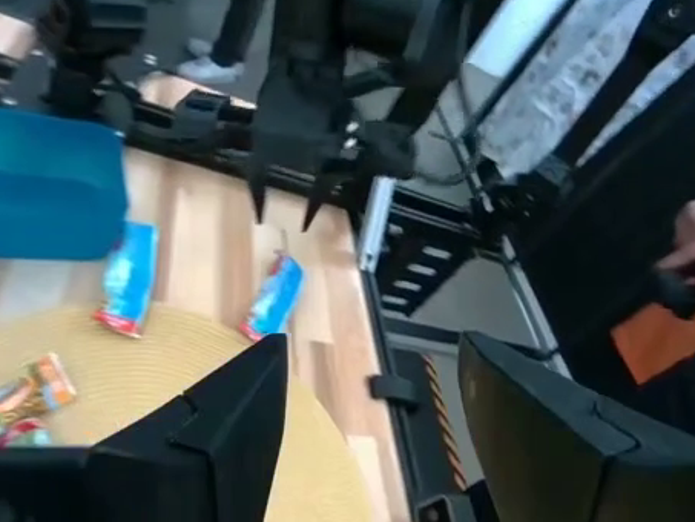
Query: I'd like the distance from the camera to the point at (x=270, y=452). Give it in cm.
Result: It's roughly 9 cm from the lens.
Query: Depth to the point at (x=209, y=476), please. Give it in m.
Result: Maybe 0.06 m.
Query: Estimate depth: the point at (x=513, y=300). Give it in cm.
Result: That's 243 cm.
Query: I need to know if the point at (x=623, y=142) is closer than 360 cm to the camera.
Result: Yes
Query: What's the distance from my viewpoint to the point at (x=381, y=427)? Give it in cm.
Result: 49 cm, roughly.
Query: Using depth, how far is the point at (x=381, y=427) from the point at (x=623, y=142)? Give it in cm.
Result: 212 cm or so.
